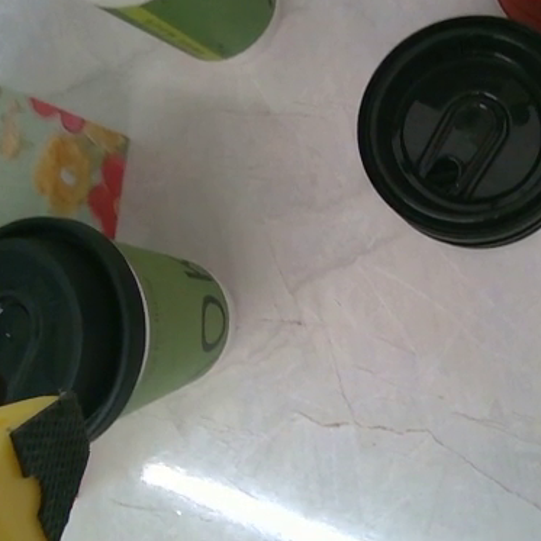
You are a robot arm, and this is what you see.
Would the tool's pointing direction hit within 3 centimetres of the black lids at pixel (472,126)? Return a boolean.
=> False
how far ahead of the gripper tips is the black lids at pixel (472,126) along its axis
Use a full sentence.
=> Measured along the approach axis, the fingertips are short of the black lids at pixel (472,126) by 16.4 centimetres.
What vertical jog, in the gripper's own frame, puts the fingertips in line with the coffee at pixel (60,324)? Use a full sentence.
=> The TCP, moving up or down in the gripper's frame to center on the coffee at pixel (60,324), needs to go 4.8 centimetres down.
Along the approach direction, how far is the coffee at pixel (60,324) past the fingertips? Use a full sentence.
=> The forward distance from the fingertips along the gripper's axis to the coffee at pixel (60,324) is 8.8 centimetres.
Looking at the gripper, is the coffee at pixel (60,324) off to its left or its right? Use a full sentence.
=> The lateral correction needed for the coffee at pixel (60,324) is to the left.
